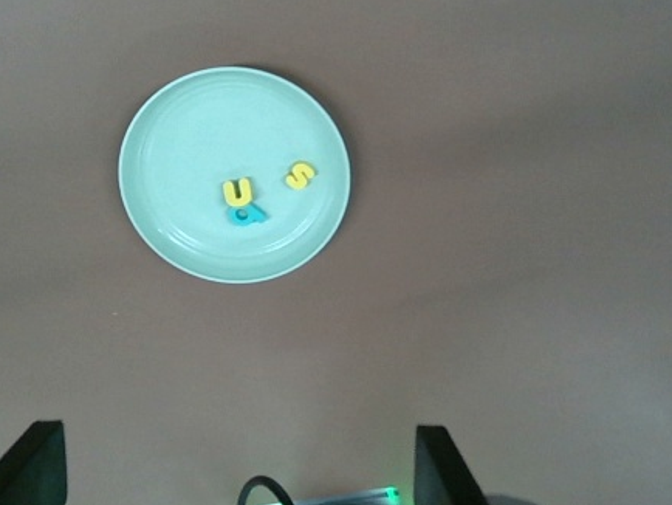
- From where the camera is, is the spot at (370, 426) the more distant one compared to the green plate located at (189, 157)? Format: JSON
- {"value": true}
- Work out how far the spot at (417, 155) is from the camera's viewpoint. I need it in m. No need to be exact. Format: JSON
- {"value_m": 0.53}
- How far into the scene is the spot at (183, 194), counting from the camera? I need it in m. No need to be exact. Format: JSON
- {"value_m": 0.53}
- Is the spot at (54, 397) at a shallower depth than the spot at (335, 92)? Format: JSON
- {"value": false}
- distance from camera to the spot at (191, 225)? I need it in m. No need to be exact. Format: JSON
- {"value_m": 0.54}
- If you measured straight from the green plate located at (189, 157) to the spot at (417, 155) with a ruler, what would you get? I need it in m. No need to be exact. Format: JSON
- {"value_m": 0.20}
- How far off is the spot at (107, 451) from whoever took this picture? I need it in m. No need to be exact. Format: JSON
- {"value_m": 0.67}
